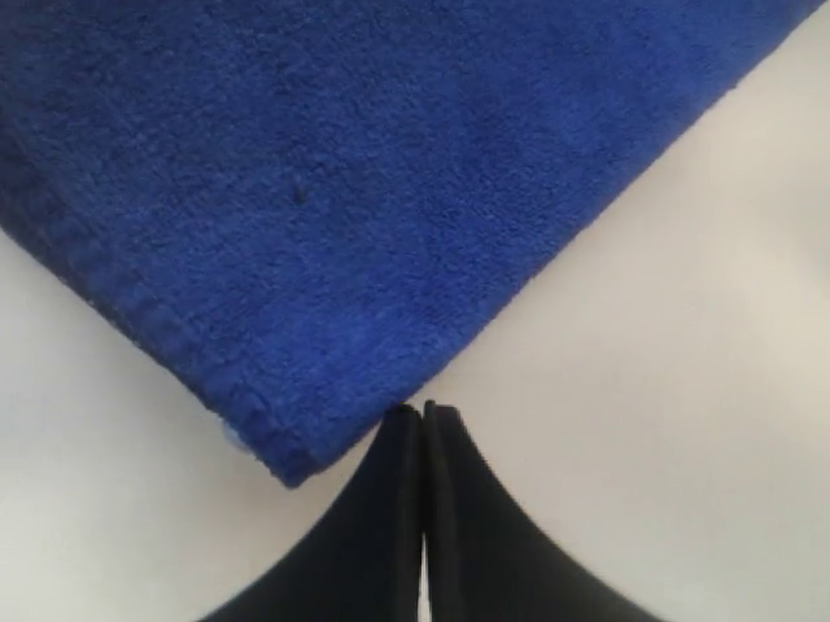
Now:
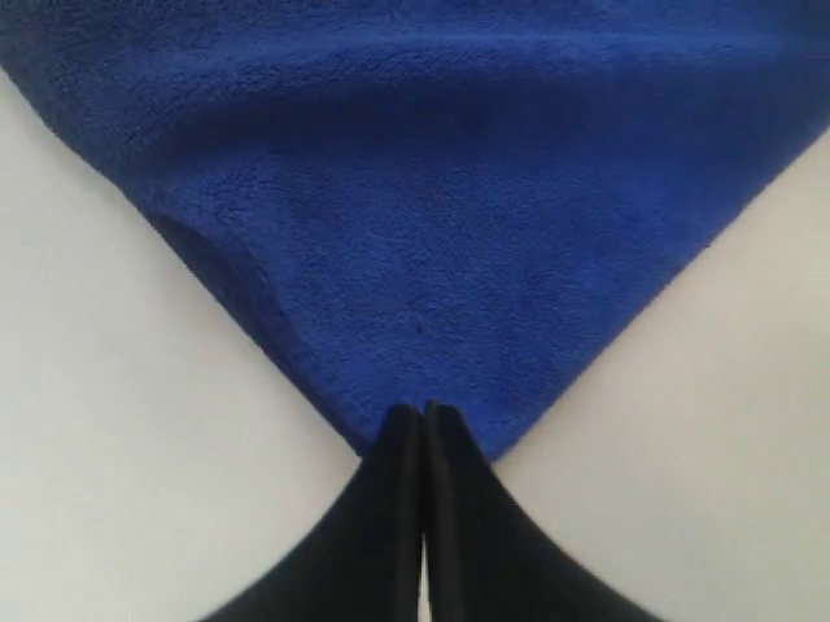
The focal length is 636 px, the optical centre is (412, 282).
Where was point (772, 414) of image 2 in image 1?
[790, 276]
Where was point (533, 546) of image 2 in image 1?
on the gripper
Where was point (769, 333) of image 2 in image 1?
[802, 178]
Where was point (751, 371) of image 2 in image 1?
[776, 225]
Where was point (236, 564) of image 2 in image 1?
[108, 508]
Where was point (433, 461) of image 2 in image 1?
on the gripper
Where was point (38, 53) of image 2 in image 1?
out of view
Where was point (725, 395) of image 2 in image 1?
[745, 256]
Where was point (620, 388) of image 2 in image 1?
[630, 248]
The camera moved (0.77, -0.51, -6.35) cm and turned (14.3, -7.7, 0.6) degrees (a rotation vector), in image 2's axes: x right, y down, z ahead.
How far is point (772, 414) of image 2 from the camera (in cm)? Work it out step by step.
Match in image 1: (790, 276)
Lens distortion: small
With the camera's turn undone = (790, 276) rotated by (-14.3, 7.7, -0.6) degrees = (932, 440)
Parallax in x = 932 - 772 = 160 px
Pixels from centre = 932 - 412 = 520 px
Depth = (focal length * move right - pixels from centre * move ahead) / parallax = (636 * 0.77 - 520 * (-6.35)) / 160 = (489.72 - (-3302)) / 160 = 3791.72 / 160 = 23.7 cm
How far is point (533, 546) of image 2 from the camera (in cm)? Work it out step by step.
Match in image 1: it moves with the camera, so can't triangulate
Estimated depth: about 7.3 cm
